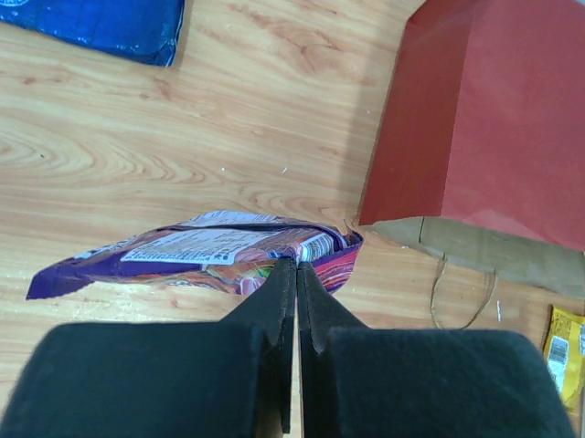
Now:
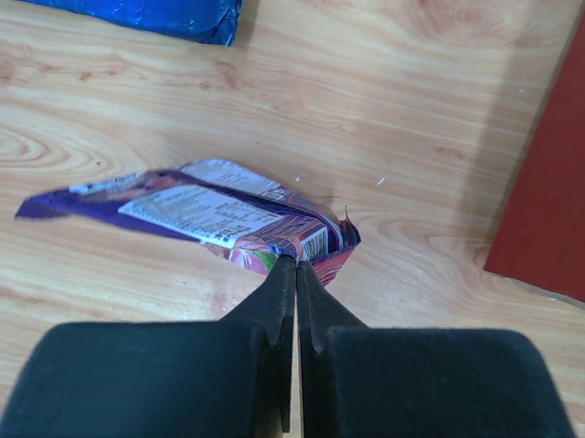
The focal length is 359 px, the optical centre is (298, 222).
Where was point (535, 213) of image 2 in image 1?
[384, 181]
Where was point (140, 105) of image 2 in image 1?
[85, 108]
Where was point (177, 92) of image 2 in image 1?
[120, 100]
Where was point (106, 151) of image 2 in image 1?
[50, 146]
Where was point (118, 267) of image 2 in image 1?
[61, 248]
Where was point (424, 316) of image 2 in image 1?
hidden
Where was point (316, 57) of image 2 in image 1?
[232, 81]
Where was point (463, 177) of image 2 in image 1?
[339, 167]
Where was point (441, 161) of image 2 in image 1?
[324, 156]
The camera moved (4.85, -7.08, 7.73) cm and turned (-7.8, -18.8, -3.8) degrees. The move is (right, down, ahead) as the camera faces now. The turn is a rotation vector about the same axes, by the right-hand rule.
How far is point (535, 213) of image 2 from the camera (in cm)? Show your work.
Same point in image 1: (384, 181)
Lens distortion: small
With the camera's turn undone = (384, 181) rotated by (7.8, 18.8, 3.8) degrees = (534, 131)
Shift in y = 131 - 213 = -82 px
Pixels from centre = 131 - 222 = -91 px
Depth = (focal length * move down - pixels from centre * move ahead) / shift = (359 * (-7.08) - (-91) * 7.73) / (-82) = (-2541.72 - (-703.43)) / (-82) = -1838.29 / (-82) = 22.4 cm
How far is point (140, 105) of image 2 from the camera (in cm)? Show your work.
Same point in image 1: (85, 108)
Lens distortion: small
With the camera's turn undone = (85, 108) rotated by (7.8, 18.8, 3.8) degrees = (224, 60)
Shift in x = 224 - 140 = 84 px
Pixels from centre = 224 - 298 = -74 px
Depth = (focal length * move right - pixels from centre * move ahead) / shift = (359 * 4.85 - (-74) * 7.73) / 84 = (1741.15 - (-572.02)) / 84 = 2313.17 / 84 = 27.5 cm
